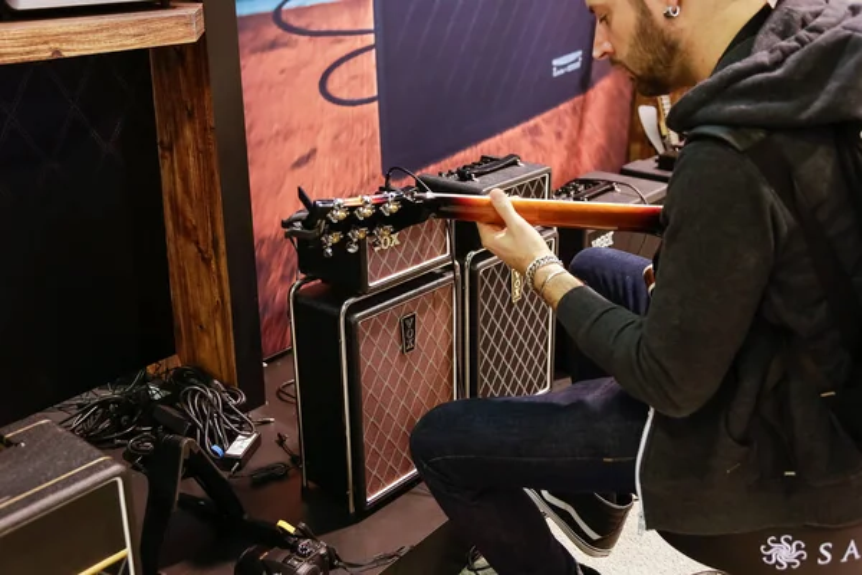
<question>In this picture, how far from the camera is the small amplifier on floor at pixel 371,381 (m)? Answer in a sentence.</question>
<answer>From the lens, the small amplifier on floor at pixel 371,381 is about 2.65 metres away.</answer>
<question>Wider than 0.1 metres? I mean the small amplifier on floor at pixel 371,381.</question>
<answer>yes</answer>
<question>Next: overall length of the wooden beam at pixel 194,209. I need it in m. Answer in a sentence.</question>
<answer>Measured along its longest side, the wooden beam at pixel 194,209 is about 0.68 metres.</answer>
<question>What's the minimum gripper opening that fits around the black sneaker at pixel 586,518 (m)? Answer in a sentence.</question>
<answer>Edge to edge, the black sneaker at pixel 586,518 spans 0.10 metres.</answer>
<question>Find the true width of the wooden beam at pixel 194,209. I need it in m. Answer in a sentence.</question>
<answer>The wooden beam at pixel 194,209 is approximately 0.11 metres in width.</answer>
